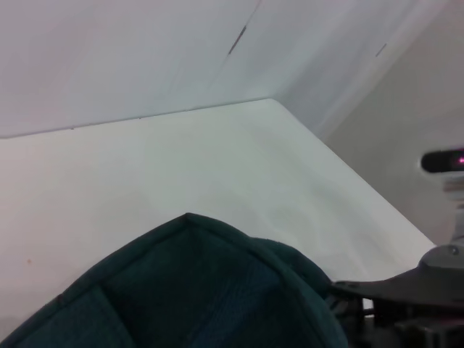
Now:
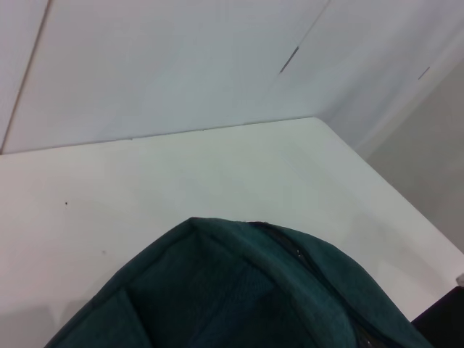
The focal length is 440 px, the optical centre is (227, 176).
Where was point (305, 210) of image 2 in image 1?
[259, 198]
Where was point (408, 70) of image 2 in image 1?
[364, 48]
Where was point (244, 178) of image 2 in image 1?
[194, 168]
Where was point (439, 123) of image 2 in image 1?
[397, 100]
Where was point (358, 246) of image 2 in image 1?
[314, 233]
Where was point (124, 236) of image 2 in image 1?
[53, 242]
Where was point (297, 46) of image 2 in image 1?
[244, 26]
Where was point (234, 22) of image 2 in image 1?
[169, 1]
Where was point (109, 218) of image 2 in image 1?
[37, 223]
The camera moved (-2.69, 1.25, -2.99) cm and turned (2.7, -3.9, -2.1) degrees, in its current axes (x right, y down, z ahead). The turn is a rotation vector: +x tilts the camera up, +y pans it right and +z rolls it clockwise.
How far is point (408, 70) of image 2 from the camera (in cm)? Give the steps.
Same point in image 1: (364, 48)
Lens distortion: small
Without the rotation = (364, 48) rotated by (-2.7, 3.9, 2.1) degrees = (400, 73)
Shift in x = 400 - 408 = -8 px, too small to triangulate
Estimated depth ≈ 103.4 cm
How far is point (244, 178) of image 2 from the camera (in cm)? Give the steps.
Same point in image 1: (194, 168)
Lens distortion: small
Without the rotation = (194, 168) rotated by (-2.7, 3.9, 2.1) degrees = (224, 188)
Shift in x = 224 - 244 = -20 px
Pixels from centre = 224 - 227 = -3 px
Depth = (focal length × move right - pixels from centre × move ahead) / shift = (440 × (-2.69) - (-3) × (-2.99)) / (-20) = (-1183.6 - 8.97) / (-20) = -1192.57 / (-20) = 59.6 cm
